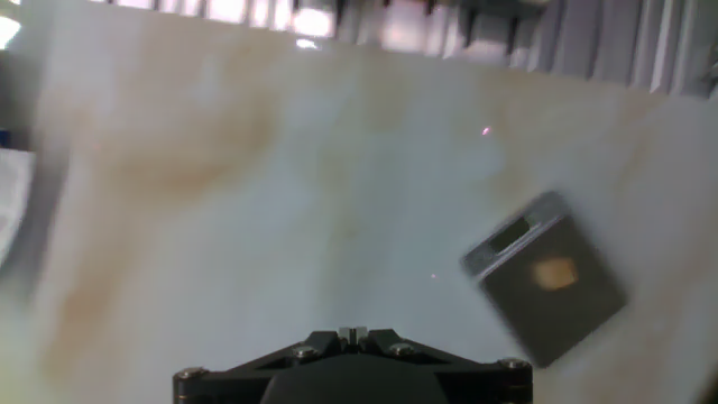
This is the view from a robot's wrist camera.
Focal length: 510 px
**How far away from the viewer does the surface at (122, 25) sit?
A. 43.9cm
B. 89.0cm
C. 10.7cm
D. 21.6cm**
A.

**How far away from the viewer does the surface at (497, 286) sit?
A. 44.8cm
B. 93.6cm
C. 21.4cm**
A.

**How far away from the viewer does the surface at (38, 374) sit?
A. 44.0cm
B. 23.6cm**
A.

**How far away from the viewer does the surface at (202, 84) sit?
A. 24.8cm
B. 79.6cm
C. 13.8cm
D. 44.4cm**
D.

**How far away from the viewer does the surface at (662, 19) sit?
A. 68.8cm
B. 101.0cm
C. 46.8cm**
C.

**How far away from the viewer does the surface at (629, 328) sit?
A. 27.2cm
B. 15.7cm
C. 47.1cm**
C.

